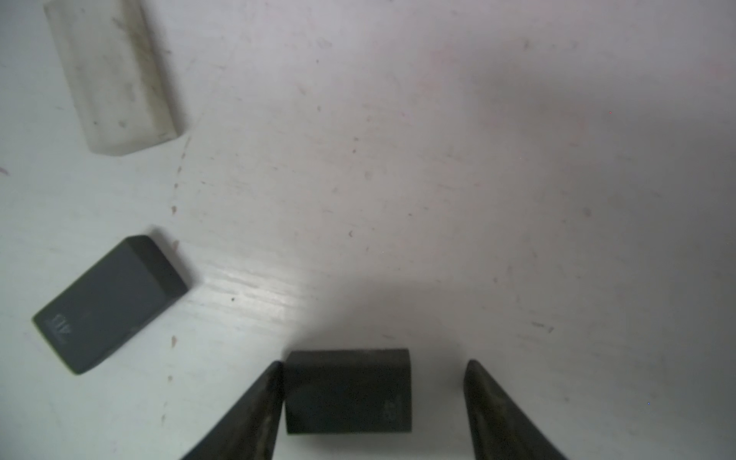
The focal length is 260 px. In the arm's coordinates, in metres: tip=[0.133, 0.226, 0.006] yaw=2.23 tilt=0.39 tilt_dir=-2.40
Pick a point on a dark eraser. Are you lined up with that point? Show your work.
Dark eraser: at (131, 285)
Spot straight below the gripper: (372, 375)
Offset right in the picture ≈ -0.080 m
Offset up in the picture ≈ 0.033 m
Picture right, in the arm's axes = (cos(yaw), sin(yaw)) = (cos(2.23), sin(2.23)) = (-0.612, 0.790)
Picture up, in the arm's axes = (-sin(yaw), cos(yaw)) = (-0.790, -0.612)
Move = offset right · picture right + offset up · picture up = -0.080 · (-0.612, 0.790) + 0.033 · (-0.790, -0.612) = (0.023, -0.083) m
Target = tip + move = (0.133, 0.226) + (0.023, -0.083) = (0.156, 0.143) m
Length of the move = √(0.023² + (-0.083)²) = 0.086 m
Lined up (within 0.02 m)? 0.086 ≥ 0.02, so no
